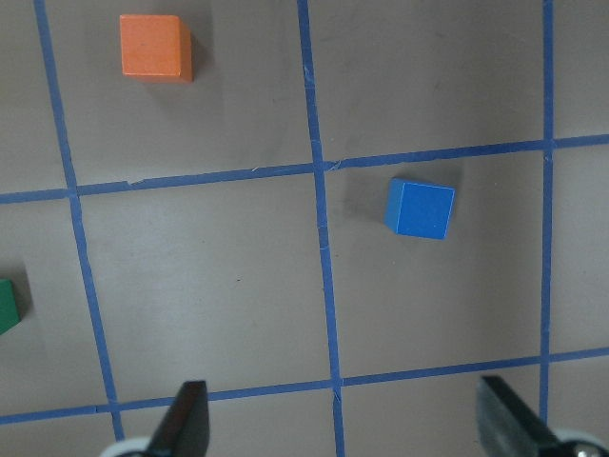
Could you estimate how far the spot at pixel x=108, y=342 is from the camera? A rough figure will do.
around 47 cm

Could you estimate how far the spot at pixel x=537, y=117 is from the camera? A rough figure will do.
around 45 cm

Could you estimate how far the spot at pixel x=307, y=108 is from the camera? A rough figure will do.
around 43 cm

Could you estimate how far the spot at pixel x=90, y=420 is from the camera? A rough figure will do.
around 49 cm

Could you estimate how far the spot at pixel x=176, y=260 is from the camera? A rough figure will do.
around 46 cm

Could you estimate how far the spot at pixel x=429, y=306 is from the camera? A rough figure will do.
around 48 cm

